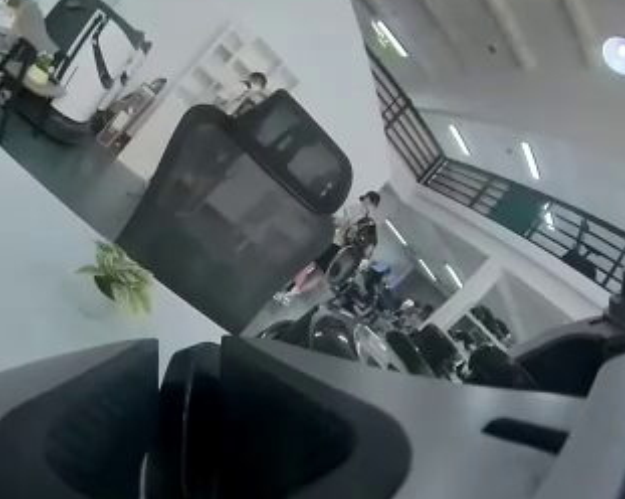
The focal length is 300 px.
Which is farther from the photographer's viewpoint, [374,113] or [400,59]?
[400,59]

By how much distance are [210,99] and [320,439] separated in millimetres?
3318

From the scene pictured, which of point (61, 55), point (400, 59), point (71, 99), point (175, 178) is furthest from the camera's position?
point (400, 59)

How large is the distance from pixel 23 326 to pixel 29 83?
1688 millimetres

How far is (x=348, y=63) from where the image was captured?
3.27 m

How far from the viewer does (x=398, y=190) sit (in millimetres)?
5858

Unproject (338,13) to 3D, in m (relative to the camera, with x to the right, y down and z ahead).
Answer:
(0.501, -2.574, 2.946)

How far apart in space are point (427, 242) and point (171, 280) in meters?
5.71

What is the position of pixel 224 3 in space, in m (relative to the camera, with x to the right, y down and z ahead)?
(-0.711, -2.524, 2.426)

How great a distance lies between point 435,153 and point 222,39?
457.0 cm

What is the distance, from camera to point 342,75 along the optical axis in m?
3.30

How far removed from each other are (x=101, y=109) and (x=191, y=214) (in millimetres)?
2517

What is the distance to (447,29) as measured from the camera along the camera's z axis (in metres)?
5.23

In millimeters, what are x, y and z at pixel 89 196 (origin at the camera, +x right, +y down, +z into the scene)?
(-1437, -310, 1607)

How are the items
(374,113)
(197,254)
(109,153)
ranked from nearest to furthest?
(197,254) < (109,153) < (374,113)

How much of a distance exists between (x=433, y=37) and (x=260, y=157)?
6.88 meters

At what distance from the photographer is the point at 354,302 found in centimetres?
511.1

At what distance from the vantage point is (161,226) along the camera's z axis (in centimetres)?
62.4

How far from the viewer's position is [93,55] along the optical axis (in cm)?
137.4

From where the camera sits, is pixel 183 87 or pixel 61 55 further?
pixel 183 87

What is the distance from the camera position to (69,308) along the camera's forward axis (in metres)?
0.24

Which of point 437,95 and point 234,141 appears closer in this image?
point 234,141

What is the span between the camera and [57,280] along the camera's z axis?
249 mm
